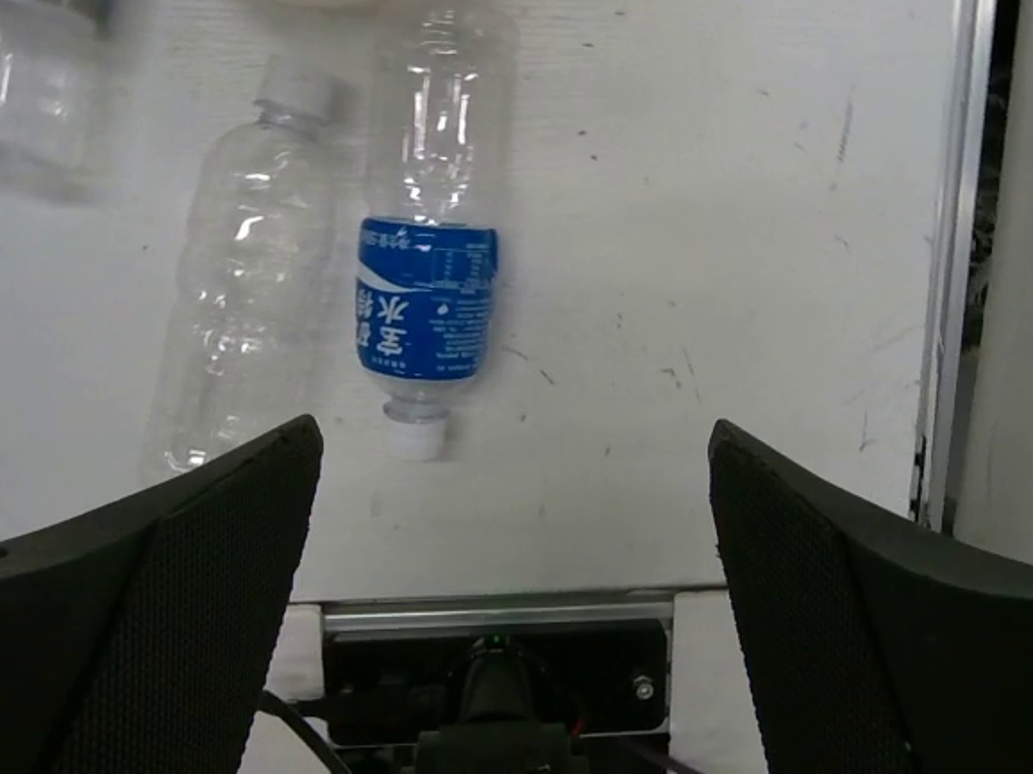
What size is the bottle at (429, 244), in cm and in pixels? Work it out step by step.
Actual span ≈ 22.4 cm
Opposite edges: (411, 458), (450, 4)
Span in the image = √((450 - 411)² + (458 - 4)²) = 456 px
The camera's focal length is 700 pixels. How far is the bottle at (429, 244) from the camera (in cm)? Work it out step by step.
Distance = focal length · actual span / span in the image = 700 · 22.4 / 456 = 34.4 cm
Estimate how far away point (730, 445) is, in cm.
13.1
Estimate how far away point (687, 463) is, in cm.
39.9
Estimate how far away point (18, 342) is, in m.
0.362
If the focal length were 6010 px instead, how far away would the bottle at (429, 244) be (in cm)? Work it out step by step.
Distance = focal length · actual span / span in the image = 6010 · 22.4 / 456 = 295.2 cm
